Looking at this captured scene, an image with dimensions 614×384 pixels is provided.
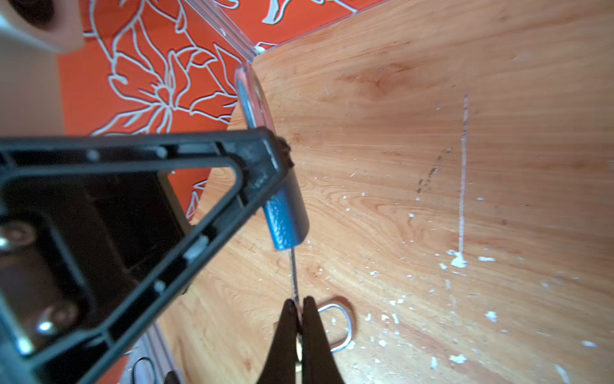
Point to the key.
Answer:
(293,276)

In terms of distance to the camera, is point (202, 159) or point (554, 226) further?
point (554, 226)

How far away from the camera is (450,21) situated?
283 millimetres

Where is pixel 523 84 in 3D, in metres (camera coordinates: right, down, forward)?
(0.223, -0.094, 0.214)

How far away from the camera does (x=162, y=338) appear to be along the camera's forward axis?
48.5cm

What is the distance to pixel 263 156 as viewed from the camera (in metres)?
0.06

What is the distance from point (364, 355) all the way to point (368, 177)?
7.54 inches

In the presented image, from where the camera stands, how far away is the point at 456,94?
25.2cm

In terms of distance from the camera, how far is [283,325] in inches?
2.99

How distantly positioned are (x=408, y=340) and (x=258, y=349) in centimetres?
21.4

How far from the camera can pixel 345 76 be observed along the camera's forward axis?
376 mm

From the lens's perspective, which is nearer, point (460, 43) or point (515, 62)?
point (515, 62)

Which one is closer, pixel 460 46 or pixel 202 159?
pixel 202 159

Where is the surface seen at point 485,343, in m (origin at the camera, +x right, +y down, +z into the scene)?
(0.154, 0.122, 0.178)

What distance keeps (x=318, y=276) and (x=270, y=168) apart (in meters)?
0.26

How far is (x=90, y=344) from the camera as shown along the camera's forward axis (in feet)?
0.18

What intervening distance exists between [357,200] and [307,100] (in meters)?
0.23

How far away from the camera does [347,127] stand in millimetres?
339
